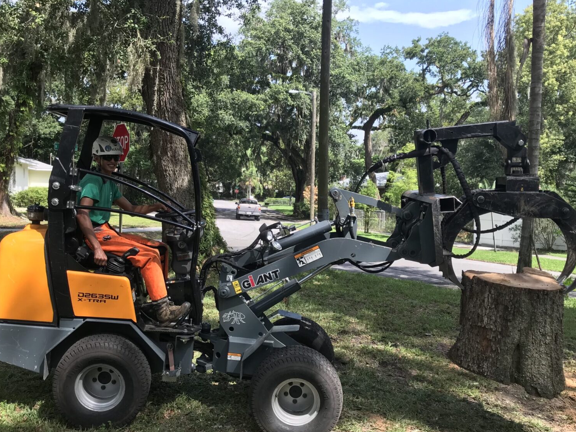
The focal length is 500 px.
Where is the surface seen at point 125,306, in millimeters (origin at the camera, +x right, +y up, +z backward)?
(-1256, -701, -3784)

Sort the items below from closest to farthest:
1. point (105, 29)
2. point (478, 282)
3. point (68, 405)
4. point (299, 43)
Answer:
point (68, 405) < point (478, 282) < point (105, 29) < point (299, 43)

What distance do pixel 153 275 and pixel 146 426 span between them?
1203 millimetres

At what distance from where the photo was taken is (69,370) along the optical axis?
3.65 metres

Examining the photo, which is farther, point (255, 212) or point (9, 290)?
point (255, 212)

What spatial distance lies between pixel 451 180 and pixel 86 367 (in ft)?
84.3

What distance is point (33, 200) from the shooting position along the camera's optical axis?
32487 mm

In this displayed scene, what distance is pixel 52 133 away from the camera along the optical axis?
136 ft

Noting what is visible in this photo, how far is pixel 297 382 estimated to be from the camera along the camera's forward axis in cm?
383

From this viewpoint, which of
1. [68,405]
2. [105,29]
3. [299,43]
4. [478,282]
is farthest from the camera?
[299,43]

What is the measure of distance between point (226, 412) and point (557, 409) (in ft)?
10.0

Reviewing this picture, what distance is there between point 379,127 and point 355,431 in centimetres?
3582

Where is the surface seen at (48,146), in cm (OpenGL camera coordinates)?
(-2205, 640, -4548)

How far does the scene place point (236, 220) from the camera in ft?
114

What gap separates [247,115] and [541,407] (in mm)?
28846

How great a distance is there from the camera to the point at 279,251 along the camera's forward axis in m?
4.14

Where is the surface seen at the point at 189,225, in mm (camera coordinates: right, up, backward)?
(-798, -75, -4018)

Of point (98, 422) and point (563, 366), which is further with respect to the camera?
point (563, 366)

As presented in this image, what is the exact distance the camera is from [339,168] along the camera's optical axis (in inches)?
1434

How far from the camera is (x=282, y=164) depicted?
4548 cm

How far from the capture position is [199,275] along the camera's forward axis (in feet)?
14.4

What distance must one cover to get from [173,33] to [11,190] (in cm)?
2877

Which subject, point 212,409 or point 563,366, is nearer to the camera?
point 212,409
